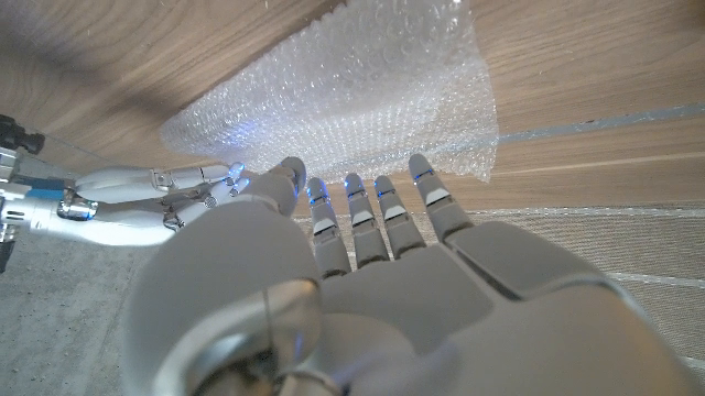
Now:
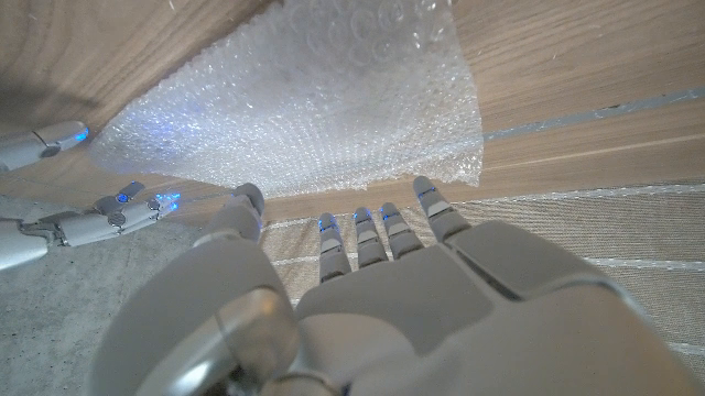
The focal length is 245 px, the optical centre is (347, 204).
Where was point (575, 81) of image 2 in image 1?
[557, 96]
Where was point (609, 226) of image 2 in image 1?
[593, 241]
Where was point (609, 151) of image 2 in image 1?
[590, 166]
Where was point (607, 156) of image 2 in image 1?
[589, 171]
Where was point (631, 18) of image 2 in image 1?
[594, 48]
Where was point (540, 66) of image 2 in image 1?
[529, 80]
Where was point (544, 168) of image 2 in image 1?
[536, 179]
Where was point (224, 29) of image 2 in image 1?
[298, 25]
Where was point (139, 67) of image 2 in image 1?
[222, 49]
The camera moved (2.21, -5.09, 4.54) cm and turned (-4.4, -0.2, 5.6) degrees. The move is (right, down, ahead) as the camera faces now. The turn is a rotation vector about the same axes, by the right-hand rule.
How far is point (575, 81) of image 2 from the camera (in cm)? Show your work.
Match in image 1: (557, 96)
Lens distortion: small, but non-square pixels can throw off triangulation
Depth by eye ≈ 19.1 cm
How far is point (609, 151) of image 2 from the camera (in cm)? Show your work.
Match in image 1: (590, 166)
Lens distortion: small
With the camera's turn undone = (590, 166) rotated by (4.4, 0.2, -5.6) degrees = (590, 122)
Shift in y = 122 − 151 = -29 px
Pixels from centre = 122 − 204 = -82 px
Depth = (focal length × move down − pixels from centre × move ahead) ÷ shift = (245 × (-5.09) − (-82) × 4.54) ÷ (-29) = (-1247.05 − (-372.28)) ÷ (-29) = -874.77 ÷ (-29) = 30.2 cm
